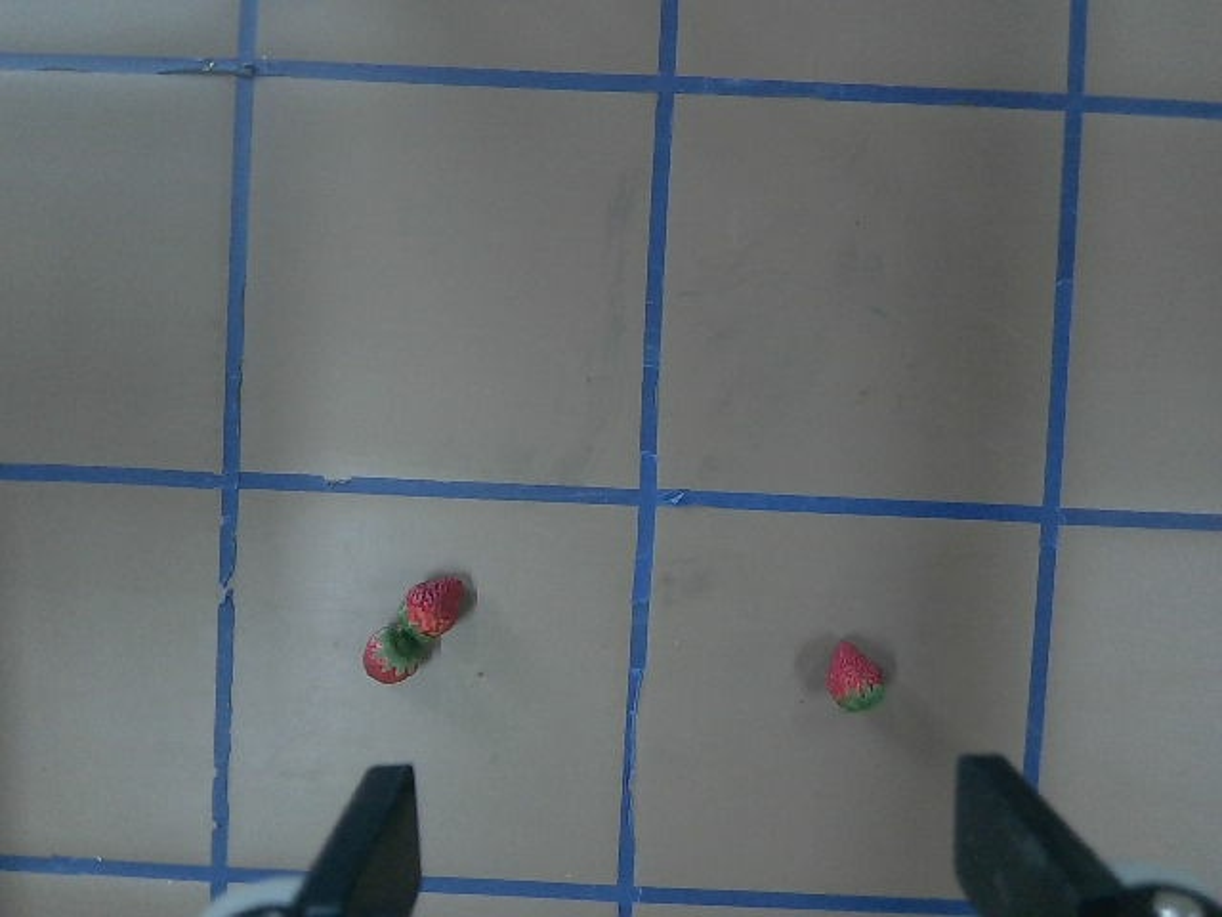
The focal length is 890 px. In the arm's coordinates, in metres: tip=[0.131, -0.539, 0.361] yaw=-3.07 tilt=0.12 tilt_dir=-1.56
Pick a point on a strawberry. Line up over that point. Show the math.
Strawberry: at (854, 677)
Spot straight below the gripper: (638, 572)
Error right in the picture ≈ 0.119 m
Error up in the picture ≈ -0.059 m
Picture right, in the arm's axes = (cos(yaw), sin(yaw)) = (cos(-3.07), sin(-3.07)) = (-0.997, -0.072)
Picture up, in the arm's axes = (-sin(yaw), cos(yaw)) = (0.072, -0.997)
Move = error right × picture right + error up × picture up = 0.119 × (-0.997, -0.072) + (-0.059) × (0.072, -0.997) = (-0.123, 0.050) m
Target = tip + move = (0.131, -0.539) + (-0.123, 0.050) = (0.008, -0.489) m
Length of the move = √((-0.123)² + 0.050²) = 0.133 m
Lined up to begin with (within 0.02 m)? 0.133 ≥ 0.02, so no
